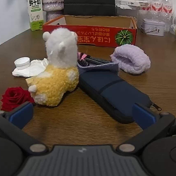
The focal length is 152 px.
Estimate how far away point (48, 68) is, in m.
0.255
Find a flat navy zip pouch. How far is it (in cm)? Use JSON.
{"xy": [113, 94], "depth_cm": 23.6}
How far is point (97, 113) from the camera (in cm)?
23.7
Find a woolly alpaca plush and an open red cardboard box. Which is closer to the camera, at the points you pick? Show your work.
Woolly alpaca plush: pixel (58, 71), depth ~ 25.0 cm
Open red cardboard box: pixel (91, 34), depth ~ 49.2 cm
Compare the depths: 25.0 < 49.2
Answer: woolly alpaca plush
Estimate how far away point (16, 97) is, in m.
0.221
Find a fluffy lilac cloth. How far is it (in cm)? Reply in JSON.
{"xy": [132, 59], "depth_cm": 32.4}
